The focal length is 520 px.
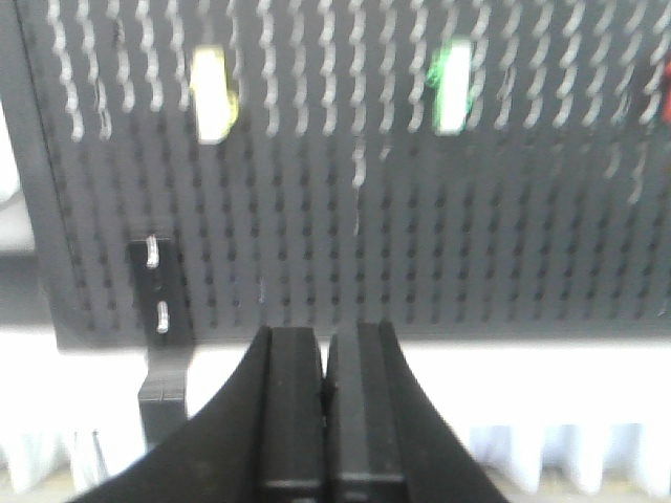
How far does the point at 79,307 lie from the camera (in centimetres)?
34.5

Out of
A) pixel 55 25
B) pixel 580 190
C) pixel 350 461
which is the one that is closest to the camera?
pixel 350 461

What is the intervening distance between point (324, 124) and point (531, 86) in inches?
4.57

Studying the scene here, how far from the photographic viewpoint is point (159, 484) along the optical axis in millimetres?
61

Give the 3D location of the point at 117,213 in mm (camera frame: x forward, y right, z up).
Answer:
(318, -125, 10)

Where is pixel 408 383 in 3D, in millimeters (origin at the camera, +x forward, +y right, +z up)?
(90, 15, -26)

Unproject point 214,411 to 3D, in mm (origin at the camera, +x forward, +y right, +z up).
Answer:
(79, -17, -28)

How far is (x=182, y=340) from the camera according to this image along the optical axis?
0.343m

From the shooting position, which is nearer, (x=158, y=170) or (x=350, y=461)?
(x=350, y=461)

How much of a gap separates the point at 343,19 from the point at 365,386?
0.758 feet

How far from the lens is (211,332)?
34.9 centimetres

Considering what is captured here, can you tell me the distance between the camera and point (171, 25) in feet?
0.889

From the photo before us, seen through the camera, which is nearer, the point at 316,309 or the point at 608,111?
the point at 608,111

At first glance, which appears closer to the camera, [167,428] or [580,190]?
[580,190]

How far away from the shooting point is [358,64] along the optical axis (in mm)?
282

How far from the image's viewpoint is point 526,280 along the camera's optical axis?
0.335 m

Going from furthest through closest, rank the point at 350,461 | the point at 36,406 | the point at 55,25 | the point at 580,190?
1. the point at 36,406
2. the point at 580,190
3. the point at 55,25
4. the point at 350,461

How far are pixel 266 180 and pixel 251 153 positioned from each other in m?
0.019

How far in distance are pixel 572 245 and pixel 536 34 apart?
0.430 feet

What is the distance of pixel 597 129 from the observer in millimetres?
299

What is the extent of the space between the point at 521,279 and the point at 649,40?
0.152 m

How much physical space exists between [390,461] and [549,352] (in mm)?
311

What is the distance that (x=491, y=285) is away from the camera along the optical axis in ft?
1.105
